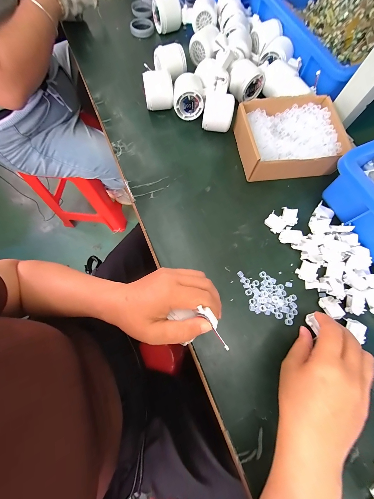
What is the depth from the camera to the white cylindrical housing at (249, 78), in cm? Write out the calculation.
Edge pixels: (246, 58), (246, 101)
Actual size across the line of sight ≈ 8.5 cm
Apparent size = 101 − 58 = 43 px
Focal length ≈ 190 px
Depth = focal length × actual size / apparent size = 190 × 8.5 / 43 = 37.6 cm
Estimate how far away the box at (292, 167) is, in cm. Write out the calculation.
Edge pixels: (234, 139), (349, 139)
Actual size across the line of sight ≈ 20.7 cm
Apparent size = 349 − 234 = 115 px
Depth = focal length × actual size / apparent size = 190 × 20.7 / 115 = 34.2 cm
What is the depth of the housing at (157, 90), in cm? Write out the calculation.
Edge pixels: (157, 70), (157, 110)
Actual size across the line of sight ≈ 7.9 cm
Apparent size = 110 − 70 = 40 px
Depth = focal length × actual size / apparent size = 190 × 7.9 / 40 = 37.5 cm
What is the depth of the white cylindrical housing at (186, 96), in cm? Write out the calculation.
Edge pixels: (188, 72), (188, 121)
Actual size across the line of sight ≈ 9.5 cm
Apparent size = 121 − 72 = 49 px
Depth = focal length × actual size / apparent size = 190 × 9.5 / 49 = 36.8 cm
